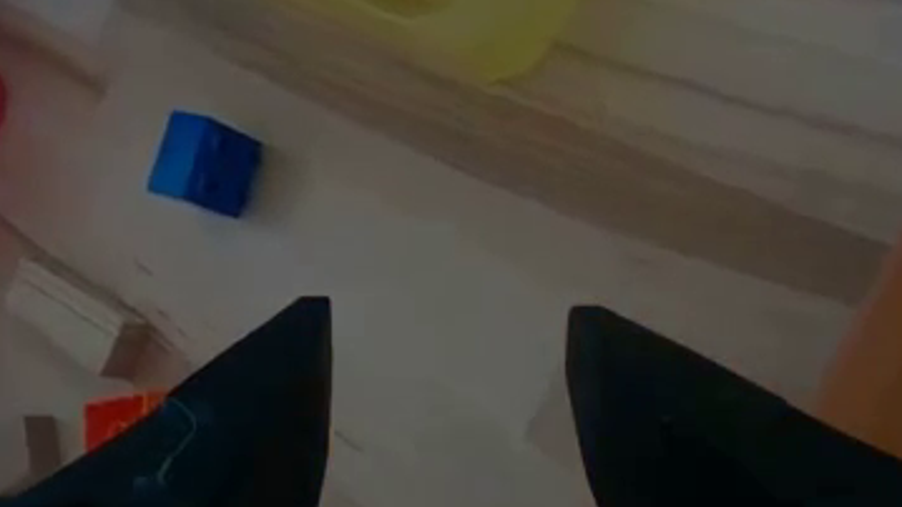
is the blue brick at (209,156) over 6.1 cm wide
nope
